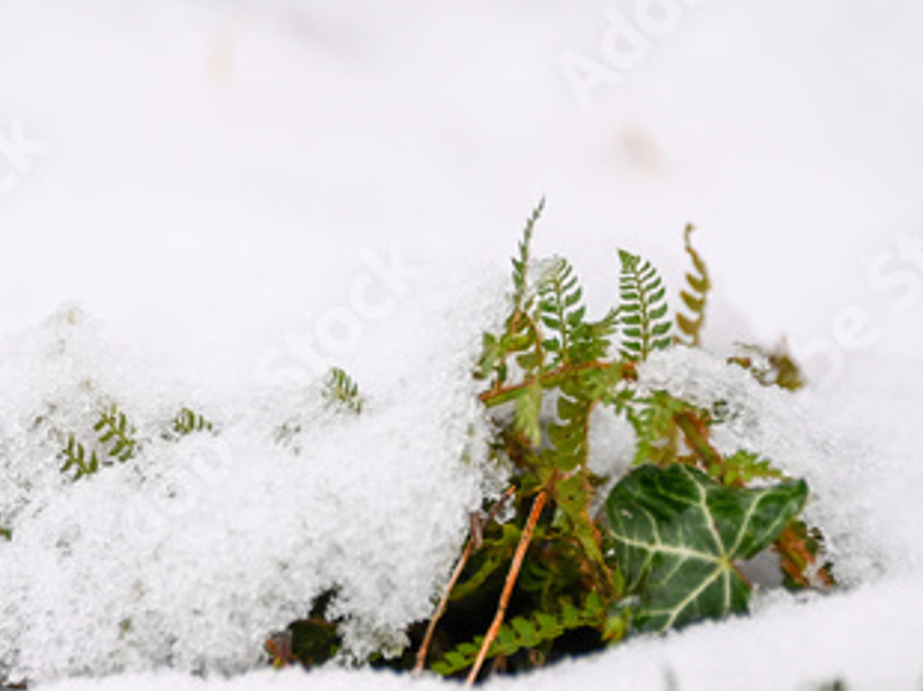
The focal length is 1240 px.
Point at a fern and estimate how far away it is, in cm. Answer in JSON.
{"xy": [564, 469], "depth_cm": 40.0}
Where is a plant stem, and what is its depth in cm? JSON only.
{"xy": [510, 585], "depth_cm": 40.9}
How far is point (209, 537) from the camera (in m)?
0.41
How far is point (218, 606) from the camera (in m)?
0.41
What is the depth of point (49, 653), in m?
0.41
